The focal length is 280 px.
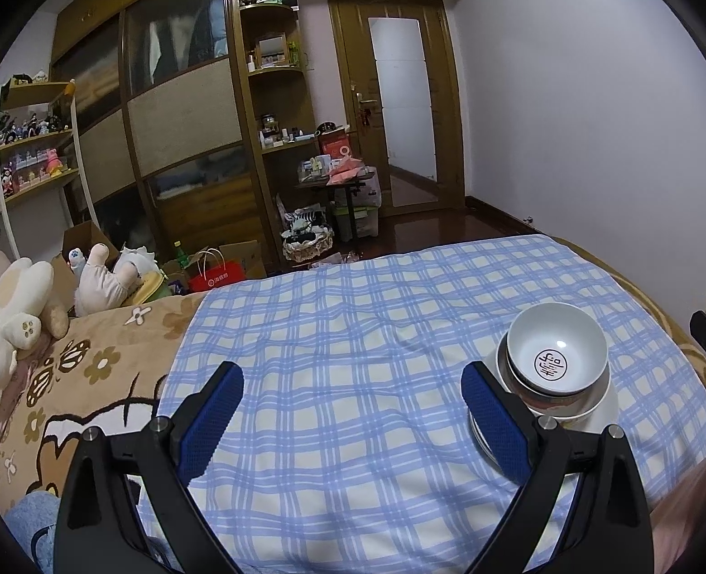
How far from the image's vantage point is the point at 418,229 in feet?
6.359

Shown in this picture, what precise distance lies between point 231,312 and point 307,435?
12.75 inches

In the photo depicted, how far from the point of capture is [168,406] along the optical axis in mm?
313

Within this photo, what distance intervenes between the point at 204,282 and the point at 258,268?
351 millimetres

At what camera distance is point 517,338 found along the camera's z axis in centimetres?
25.9

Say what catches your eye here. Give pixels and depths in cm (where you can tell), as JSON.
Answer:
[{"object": "white bowl", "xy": [557, 349], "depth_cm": 24.7}, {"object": "cluttered small table", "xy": [339, 177], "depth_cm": 121.7}, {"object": "blue checked cloth", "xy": [339, 354], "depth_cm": 38.1}, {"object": "tan flowered blanket", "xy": [85, 376]}, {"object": "door", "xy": [402, 113], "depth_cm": 183.8}]

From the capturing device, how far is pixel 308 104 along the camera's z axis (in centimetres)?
135.8

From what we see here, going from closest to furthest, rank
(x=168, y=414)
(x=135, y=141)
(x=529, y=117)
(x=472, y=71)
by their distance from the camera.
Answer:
(x=168, y=414) < (x=135, y=141) < (x=529, y=117) < (x=472, y=71)

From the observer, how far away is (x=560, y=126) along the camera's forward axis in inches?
39.33

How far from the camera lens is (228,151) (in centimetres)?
127.3

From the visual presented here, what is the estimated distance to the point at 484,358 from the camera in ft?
1.056

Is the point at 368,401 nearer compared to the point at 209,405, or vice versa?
the point at 209,405

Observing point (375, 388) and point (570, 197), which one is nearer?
point (375, 388)

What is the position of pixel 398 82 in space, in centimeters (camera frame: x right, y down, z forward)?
(34.8, -155.8, 169.2)

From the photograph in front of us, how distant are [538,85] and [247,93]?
1.589 metres

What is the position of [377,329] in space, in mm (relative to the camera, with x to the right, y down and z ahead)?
(36, 62, 409)

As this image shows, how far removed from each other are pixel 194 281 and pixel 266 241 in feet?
1.821

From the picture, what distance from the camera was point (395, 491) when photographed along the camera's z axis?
0.686 feet
